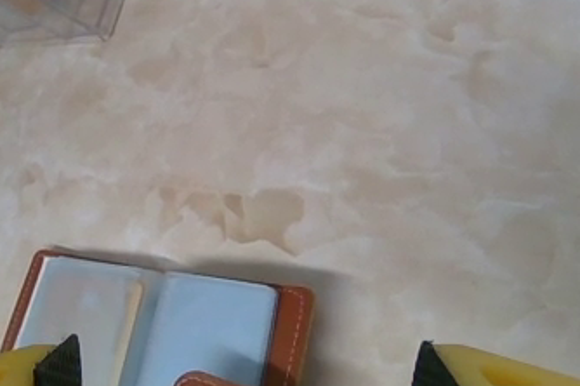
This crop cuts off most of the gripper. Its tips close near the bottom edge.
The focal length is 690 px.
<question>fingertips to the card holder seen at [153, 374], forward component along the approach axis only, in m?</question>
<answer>approximately 0.128 metres</answer>
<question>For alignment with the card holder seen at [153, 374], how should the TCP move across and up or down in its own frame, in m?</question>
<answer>0.034 metres left; 0.133 metres down</answer>
